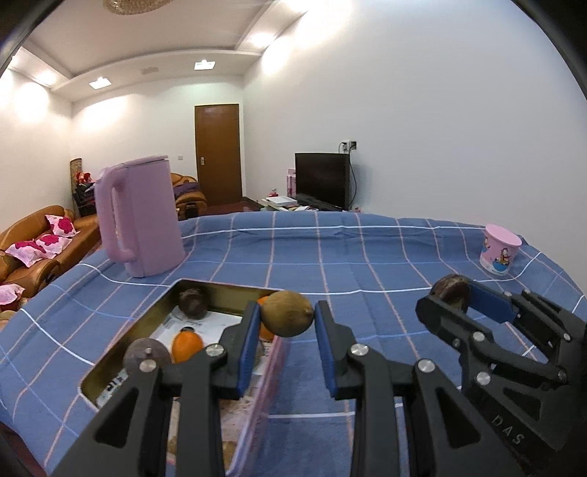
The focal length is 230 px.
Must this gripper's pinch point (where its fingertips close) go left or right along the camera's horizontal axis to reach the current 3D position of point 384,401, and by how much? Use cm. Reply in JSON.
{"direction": "right", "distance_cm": 2.9}

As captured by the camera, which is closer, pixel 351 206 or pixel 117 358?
pixel 117 358

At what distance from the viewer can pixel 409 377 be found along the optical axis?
6.4cm

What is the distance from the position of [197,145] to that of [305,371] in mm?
4388

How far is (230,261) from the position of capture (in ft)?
1.339

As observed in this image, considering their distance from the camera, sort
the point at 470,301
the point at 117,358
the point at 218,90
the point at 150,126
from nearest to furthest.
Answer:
the point at 470,301 < the point at 117,358 < the point at 150,126 < the point at 218,90

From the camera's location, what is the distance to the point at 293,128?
7.648 ft

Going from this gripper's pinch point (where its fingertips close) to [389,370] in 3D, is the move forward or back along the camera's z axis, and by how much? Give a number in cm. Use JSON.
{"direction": "back", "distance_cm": 6.5}

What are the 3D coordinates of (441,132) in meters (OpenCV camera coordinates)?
(0.866, -0.666, 0.905)

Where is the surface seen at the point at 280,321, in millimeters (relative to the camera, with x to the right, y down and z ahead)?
(-3, 36, 111)

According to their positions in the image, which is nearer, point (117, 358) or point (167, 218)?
point (117, 358)

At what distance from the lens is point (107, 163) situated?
288.0cm

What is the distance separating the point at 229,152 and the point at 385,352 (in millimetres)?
4481

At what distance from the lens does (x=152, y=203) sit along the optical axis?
1.112 ft

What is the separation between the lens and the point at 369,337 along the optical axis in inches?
9.05

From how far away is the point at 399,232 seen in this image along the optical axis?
1.412 feet

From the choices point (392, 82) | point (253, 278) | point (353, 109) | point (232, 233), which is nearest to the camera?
point (253, 278)

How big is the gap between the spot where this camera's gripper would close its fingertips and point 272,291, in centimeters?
11.7

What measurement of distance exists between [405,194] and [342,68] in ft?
3.988

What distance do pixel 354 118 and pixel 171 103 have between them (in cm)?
355.9

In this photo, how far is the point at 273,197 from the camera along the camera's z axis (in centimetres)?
236.8

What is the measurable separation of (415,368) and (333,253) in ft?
1.191

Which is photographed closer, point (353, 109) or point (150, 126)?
point (353, 109)

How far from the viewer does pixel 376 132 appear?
1351 mm

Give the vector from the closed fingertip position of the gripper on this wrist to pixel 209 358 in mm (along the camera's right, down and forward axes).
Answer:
(-28, 5, -58)

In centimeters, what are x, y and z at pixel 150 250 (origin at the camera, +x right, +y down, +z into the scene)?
(-24.8, -0.1, 35.3)

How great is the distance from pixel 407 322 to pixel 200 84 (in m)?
4.765
